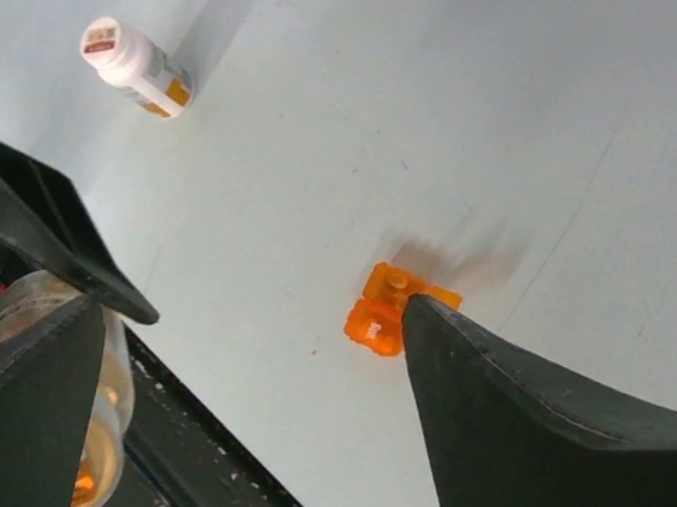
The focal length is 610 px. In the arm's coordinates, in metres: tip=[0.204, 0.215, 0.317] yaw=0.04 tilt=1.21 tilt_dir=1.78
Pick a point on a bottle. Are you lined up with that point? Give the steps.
Bottle: pixel (136, 67)
Spot straight below the gripper: (443, 375)
Gap right in the picture ≈ -0.202 m
Gap up in the picture ≈ 0.239 m
Picture right, in the arm's axes = (cos(yaw), sin(yaw)) = (cos(0.04), sin(0.04)) = (0.999, 0.040)
Picture up, in the arm's axes = (-sin(yaw), cos(yaw)) = (-0.040, 0.999)
Move = gap right × picture right + gap up × picture up = -0.202 × (0.999, 0.040) + 0.239 × (-0.040, 0.999) = (-0.211, 0.231) m
Goal = tip + move = (0.204, 0.215) + (-0.211, 0.231) = (-0.007, 0.446) m
Distance to move = √((-0.211)² + 0.231²) = 0.313 m
Lined up (within 0.02 m)? 0.313 ≥ 0.02, so no
